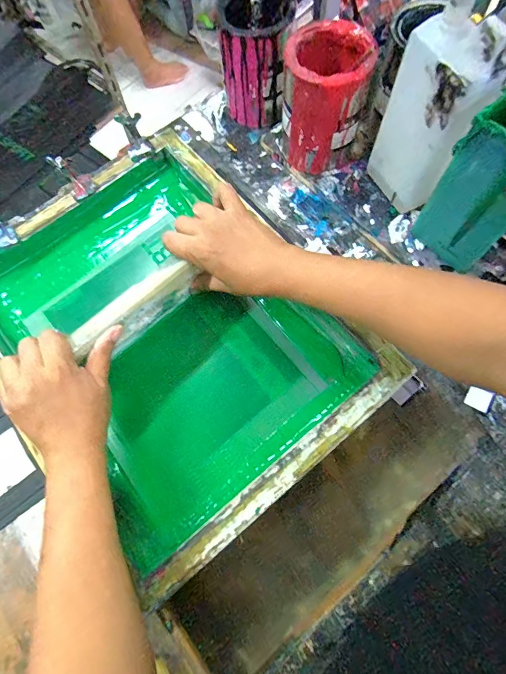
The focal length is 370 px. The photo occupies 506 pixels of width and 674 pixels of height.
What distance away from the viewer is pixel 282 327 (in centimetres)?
49.7

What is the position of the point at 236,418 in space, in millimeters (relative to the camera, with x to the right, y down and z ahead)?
(-21, 104, 471)

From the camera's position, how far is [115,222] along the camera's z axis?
55.1cm

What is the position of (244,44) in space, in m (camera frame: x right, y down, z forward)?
(-0.011, -0.393, 0.498)

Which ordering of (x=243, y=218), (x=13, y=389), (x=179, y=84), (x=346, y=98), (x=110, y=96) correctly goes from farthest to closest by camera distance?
(x=179, y=84) → (x=110, y=96) → (x=346, y=98) → (x=243, y=218) → (x=13, y=389)

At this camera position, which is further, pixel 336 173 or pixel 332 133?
pixel 336 173

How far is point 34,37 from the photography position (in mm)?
1280

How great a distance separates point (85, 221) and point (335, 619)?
1.924ft

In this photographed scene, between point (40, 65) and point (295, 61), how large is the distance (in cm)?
124.9

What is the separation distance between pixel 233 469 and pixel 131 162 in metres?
0.460

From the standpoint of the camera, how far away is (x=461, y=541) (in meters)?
0.407

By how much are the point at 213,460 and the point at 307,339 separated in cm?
19.5

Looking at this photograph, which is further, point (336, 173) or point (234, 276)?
point (336, 173)

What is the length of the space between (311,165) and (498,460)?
45.9 cm

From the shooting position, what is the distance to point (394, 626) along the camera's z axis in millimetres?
378

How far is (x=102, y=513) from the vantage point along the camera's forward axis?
33.4cm

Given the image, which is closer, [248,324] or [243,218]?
[243,218]

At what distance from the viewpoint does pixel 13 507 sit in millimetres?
450

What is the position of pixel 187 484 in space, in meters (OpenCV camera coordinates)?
(-0.079, 0.176, 0.443)

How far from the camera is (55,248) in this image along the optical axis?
52.6 centimetres

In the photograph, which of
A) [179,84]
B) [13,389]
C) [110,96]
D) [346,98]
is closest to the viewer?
[13,389]

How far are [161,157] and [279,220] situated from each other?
0.201m

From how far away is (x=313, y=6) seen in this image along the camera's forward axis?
5.300 feet
